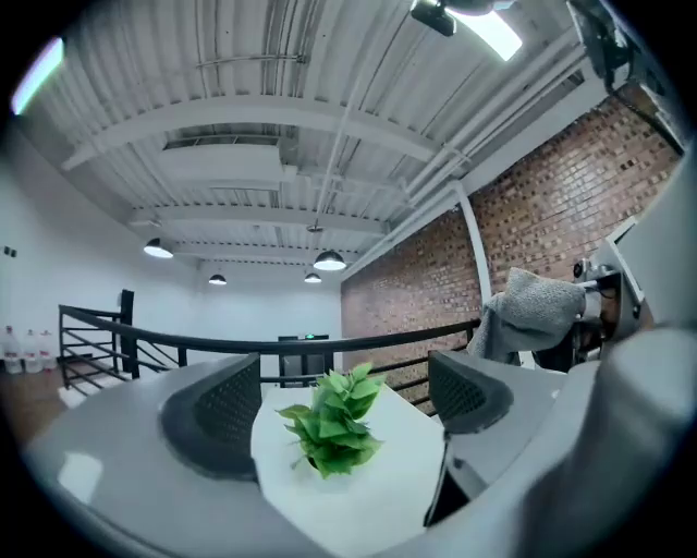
How far is point (217, 218) from where the picture was taken? Give it in m. 2.40 metres
Estimate the true distance between point (217, 218) and point (485, 299). Give it in m. 4.05 metres
Which is nearer to the camera, would you say: point (359, 397) or point (485, 299)? point (359, 397)
